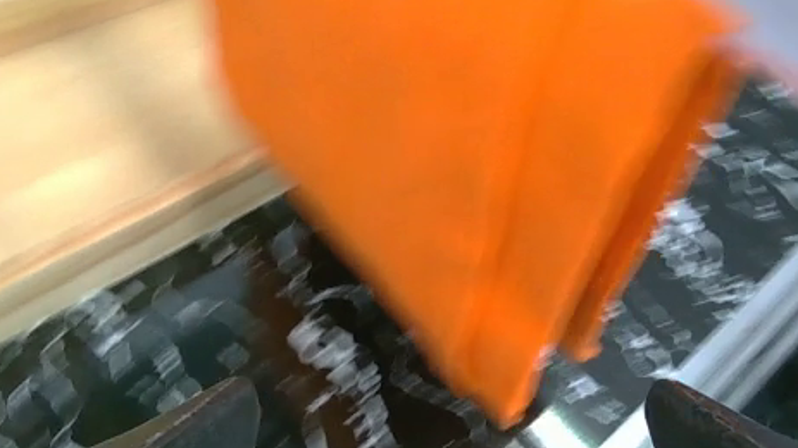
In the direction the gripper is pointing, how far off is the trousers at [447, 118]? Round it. It's 15 centimetres.
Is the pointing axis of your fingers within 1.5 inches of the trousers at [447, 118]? yes
